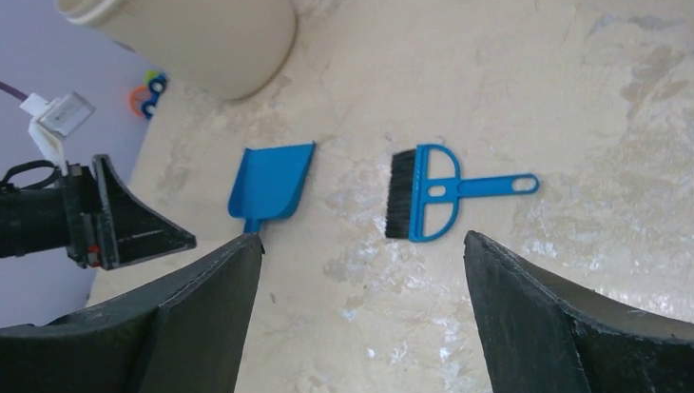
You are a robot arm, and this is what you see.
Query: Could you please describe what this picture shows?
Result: A small dustpan and a hand brush lie on a pale surface scattered with little white bits, with a beige container at the top, a black device at the left and dark gripper fingers in the foreground.
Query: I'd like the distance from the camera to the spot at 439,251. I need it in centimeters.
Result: 40.4cm
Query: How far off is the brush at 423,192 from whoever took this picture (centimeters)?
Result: 43.3cm
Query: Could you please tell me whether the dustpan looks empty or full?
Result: It looks empty.
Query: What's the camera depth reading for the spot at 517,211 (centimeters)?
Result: 37.4cm
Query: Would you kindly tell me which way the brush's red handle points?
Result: The handle is blue, not red; it points right.
